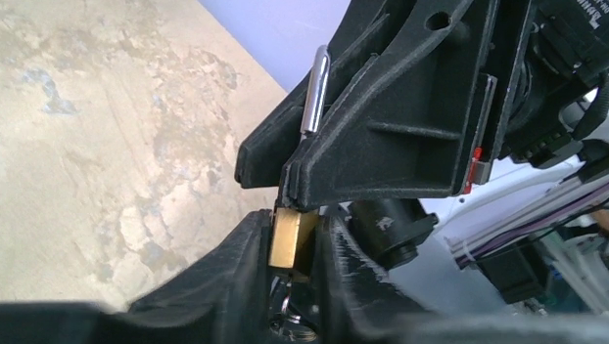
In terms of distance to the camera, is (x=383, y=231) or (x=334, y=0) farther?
(x=334, y=0)

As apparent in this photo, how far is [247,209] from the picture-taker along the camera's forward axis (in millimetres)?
501

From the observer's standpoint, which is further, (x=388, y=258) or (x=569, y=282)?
(x=569, y=282)

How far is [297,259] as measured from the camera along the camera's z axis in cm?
12.0

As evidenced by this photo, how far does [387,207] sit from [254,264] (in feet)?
1.179

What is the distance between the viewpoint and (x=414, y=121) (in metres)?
0.159

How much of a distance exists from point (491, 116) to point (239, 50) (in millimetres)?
580

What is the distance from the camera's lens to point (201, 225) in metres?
0.444

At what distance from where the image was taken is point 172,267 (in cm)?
39.5

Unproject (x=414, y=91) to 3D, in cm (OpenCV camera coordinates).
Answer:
(4.1, -3.0, 15.3)

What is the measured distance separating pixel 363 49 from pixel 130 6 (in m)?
0.509

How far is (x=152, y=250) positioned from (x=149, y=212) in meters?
0.039

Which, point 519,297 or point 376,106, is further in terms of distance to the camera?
point 519,297

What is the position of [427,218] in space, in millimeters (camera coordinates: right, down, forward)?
(128, 48, 437)

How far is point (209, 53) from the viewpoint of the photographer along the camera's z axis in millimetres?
623

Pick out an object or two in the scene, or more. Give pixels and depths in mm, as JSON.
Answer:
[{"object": "key", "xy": [299, 319], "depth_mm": 127}, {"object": "small brass padlock", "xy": [291, 243], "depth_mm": 120}]

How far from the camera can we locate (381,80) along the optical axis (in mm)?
135

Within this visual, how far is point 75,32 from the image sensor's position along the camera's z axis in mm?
467
